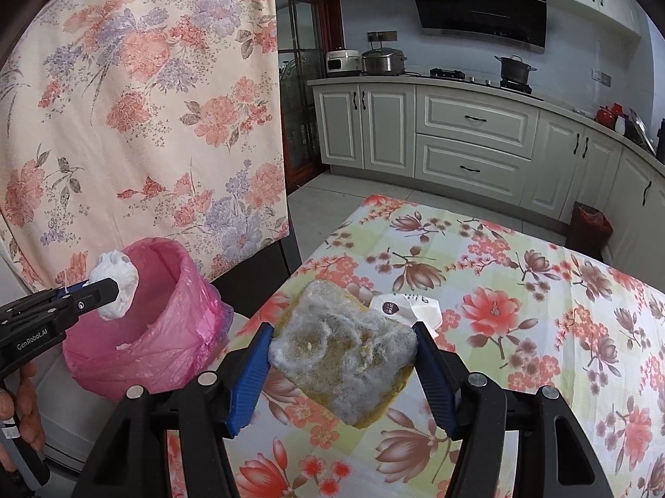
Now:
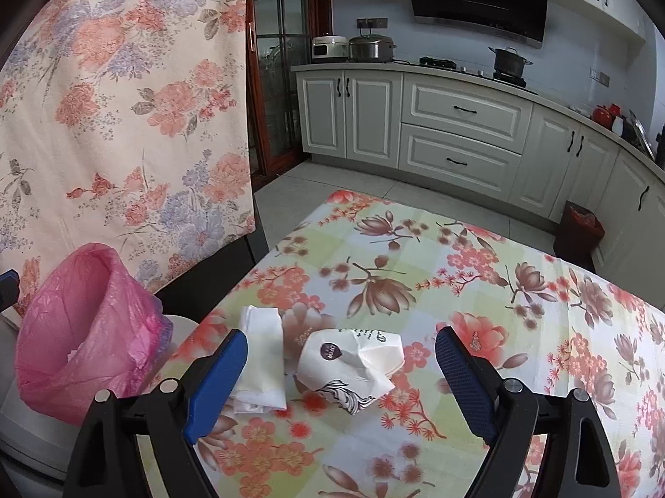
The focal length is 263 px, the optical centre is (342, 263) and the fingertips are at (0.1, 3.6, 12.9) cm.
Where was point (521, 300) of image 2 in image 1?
[530, 279]
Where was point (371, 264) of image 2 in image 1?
[407, 253]
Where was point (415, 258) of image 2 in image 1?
[442, 248]
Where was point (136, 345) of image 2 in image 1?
[203, 325]
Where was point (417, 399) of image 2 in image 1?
[453, 351]
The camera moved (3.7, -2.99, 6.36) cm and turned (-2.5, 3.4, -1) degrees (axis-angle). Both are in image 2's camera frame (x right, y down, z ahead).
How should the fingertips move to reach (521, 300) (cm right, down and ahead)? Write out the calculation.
Match in image 1: (530, 279)
Lens distortion: too large to triangulate
Depth by eye ~ 25.1 cm
Right of the camera ~ 20.7 cm
Down from the camera ~ 4.3 cm
Offset = (right, down, depth) - fingertips = (20.7, 4.3, 25.1) - (0.1, 3.6, 12.9) = (20.6, 0.7, 12.2) cm
Is that point where the fingertips would close? no
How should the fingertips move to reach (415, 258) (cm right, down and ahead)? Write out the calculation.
Match in image 1: (442, 248)
Lens distortion: small
With the camera's turn undone = (442, 248) rotated by (2.5, -3.4, 1) degrees = (425, 238)
Shift in y = 238 - 258 = -20 px
Pixels from centre = 238 - 263 = -25 px
Depth = (focal length * move down - pixels from centre * move ahead) / shift = (263 * (-2.99) - (-25) * 6.36) / (-20) = (-786.37 - (-159)) / (-20) = -627.37 / (-20) = 31.4 cm
Right of the camera ~ 9.1 cm
Down from the camera ~ -0.6 cm
Offset = (right, down, depth) - fingertips = (9.1, -0.6, 31.4) - (0.1, 3.6, 12.9) = (9.0, -4.2, 18.5) cm
Is that point where the fingertips would close? no
